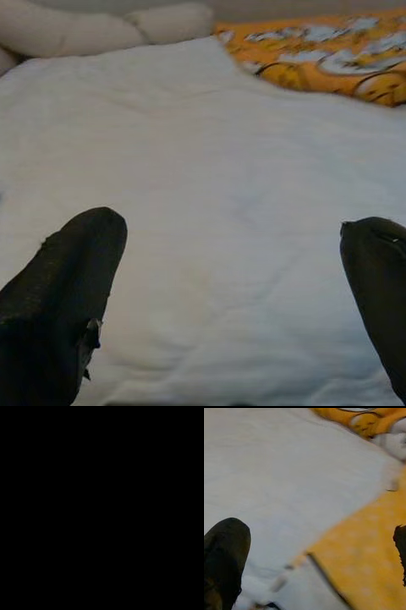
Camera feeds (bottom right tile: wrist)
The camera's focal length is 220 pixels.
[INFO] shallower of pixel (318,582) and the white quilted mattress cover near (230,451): Pixel (318,582)
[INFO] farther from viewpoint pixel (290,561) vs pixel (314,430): Pixel (314,430)
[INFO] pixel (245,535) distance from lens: 0.101 metres
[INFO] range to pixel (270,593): 0.266 metres
